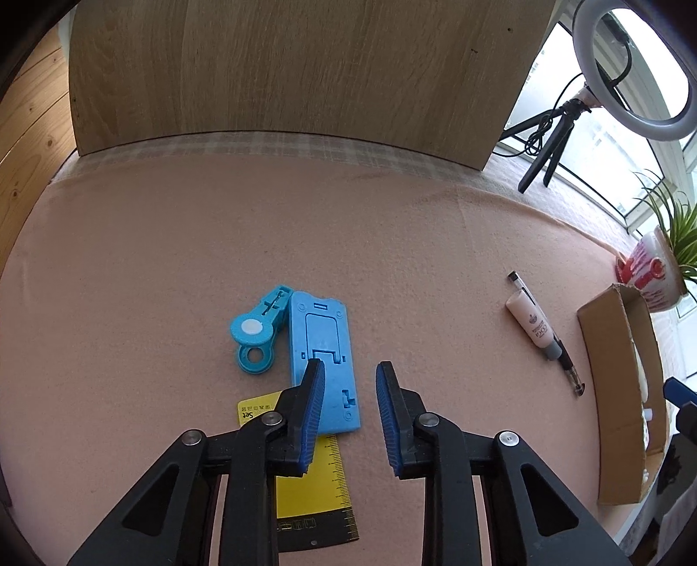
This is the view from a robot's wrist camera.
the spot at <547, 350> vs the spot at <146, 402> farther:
The spot at <547, 350>
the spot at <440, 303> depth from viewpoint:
18.6 centimeters
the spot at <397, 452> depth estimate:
7.1 centimeters
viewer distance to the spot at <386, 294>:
17.9 centimeters
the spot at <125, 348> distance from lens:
11.9 centimeters
